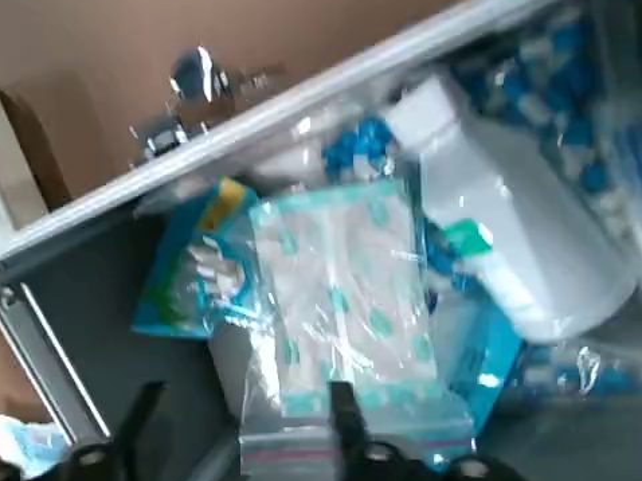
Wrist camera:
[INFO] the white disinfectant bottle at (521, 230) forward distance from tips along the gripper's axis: 2.3 cm
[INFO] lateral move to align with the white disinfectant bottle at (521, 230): 8.9 cm right
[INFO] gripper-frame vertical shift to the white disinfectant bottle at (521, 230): 4.9 cm up
